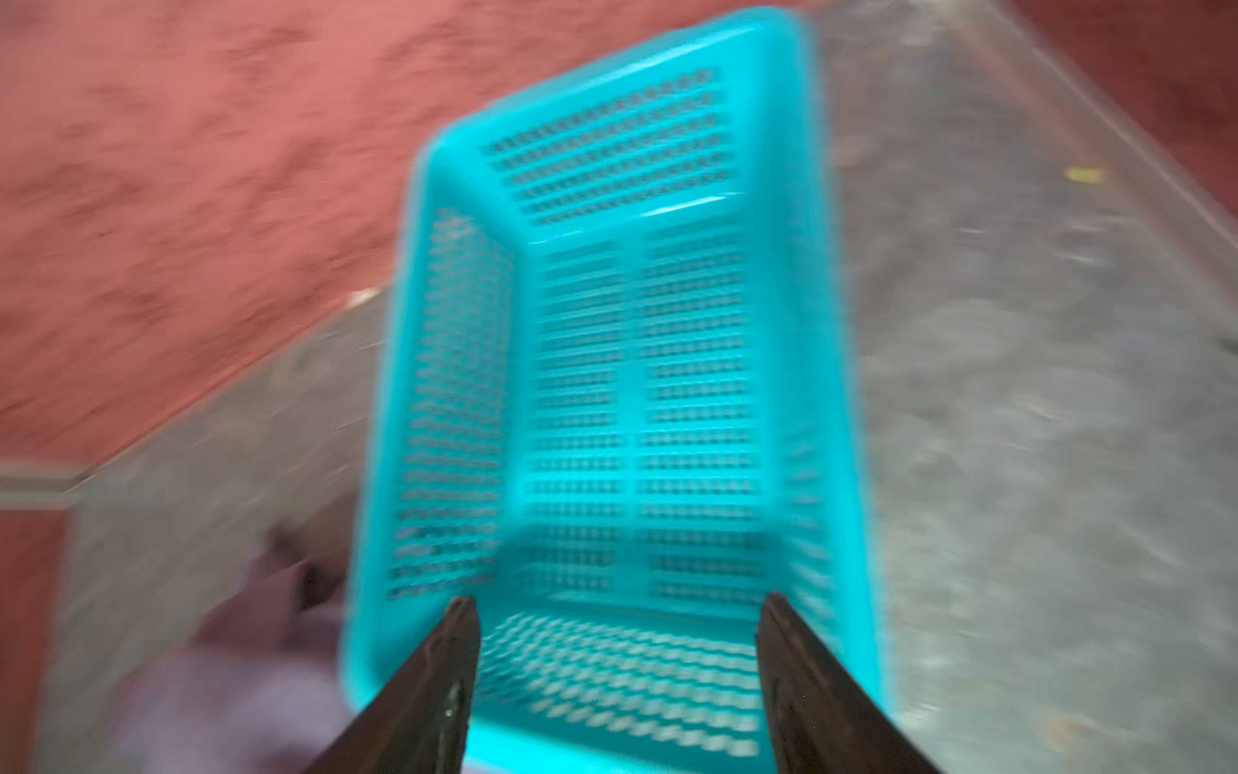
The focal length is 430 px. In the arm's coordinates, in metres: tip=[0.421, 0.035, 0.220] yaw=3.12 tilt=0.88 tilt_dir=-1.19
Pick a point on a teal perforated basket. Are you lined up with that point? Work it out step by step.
Teal perforated basket: at (616, 476)
Where the gripper would land if lowered straight down: (753, 571)
Gap right in the picture ≈ -0.091 m
Gap up in the picture ≈ 0.057 m
Picture right, in the arm's axes = (cos(yaw), sin(yaw)) = (cos(3.12), sin(3.12)) = (-1.000, 0.022)
Picture up, in the arm's axes = (-sin(yaw), cos(yaw)) = (-0.022, -1.000)
Move = gap right × picture right + gap up × picture up = -0.091 × (-1.000, 0.022) + 0.057 × (-0.022, -1.000) = (0.090, -0.059) m
Target = tip + move = (0.421, 0.035) + (0.090, -0.059) = (0.511, -0.024) m
Length of the move = √(0.090² + (-0.059)²) = 0.108 m
Lined up (within 0.02 m)? 0.108 ≥ 0.02, so no
